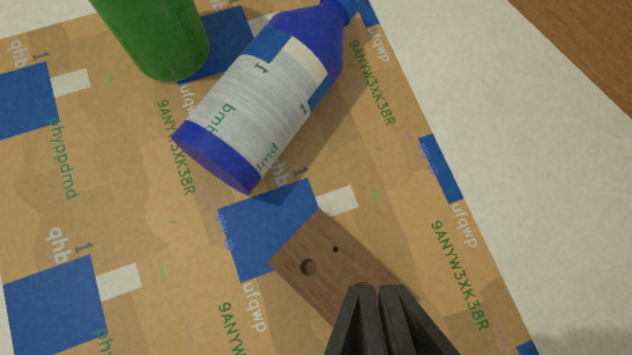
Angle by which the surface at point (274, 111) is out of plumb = 52°
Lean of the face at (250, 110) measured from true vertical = 75°
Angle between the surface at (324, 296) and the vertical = 90°
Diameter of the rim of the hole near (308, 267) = 0.5 inches
